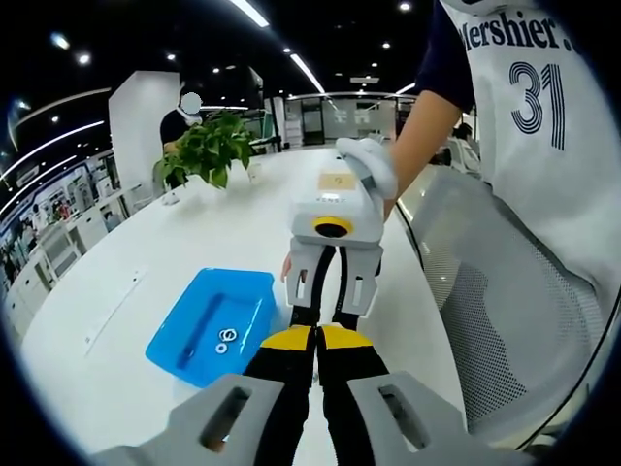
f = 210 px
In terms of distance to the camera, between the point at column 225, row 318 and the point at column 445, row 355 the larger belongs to the point at column 225, row 318.
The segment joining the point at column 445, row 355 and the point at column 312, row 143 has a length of 592 centimetres.
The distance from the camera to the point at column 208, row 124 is 60 centimetres.
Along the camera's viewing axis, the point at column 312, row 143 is 542 centimetres out.
